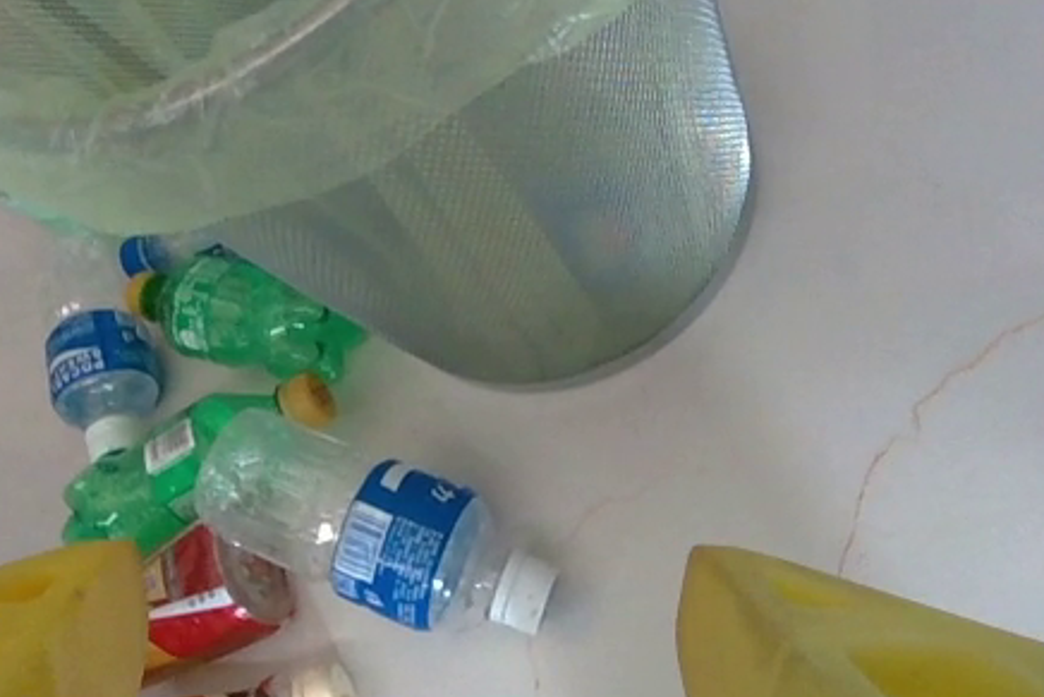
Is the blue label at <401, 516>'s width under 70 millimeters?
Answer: yes
